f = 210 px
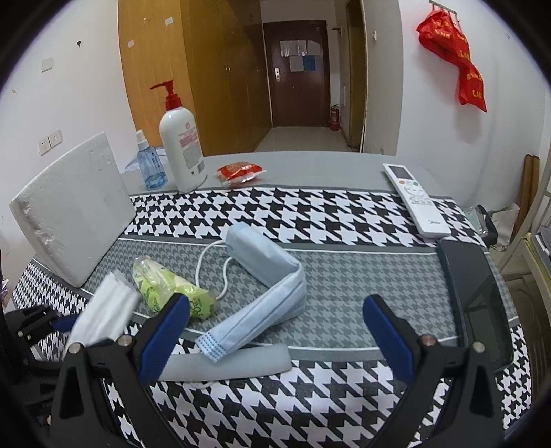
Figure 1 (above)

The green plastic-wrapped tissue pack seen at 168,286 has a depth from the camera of 15cm.
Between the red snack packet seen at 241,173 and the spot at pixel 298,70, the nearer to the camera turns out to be the red snack packet seen at 241,173.
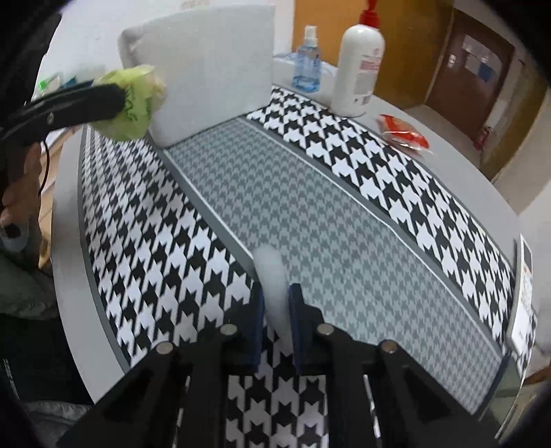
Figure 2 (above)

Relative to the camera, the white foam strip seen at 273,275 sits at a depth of 13cm.
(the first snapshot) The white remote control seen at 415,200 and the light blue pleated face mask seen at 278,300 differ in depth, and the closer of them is the light blue pleated face mask.
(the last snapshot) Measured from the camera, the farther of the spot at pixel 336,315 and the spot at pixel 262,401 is the spot at pixel 336,315.
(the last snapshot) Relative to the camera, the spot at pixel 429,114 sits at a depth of 205cm.
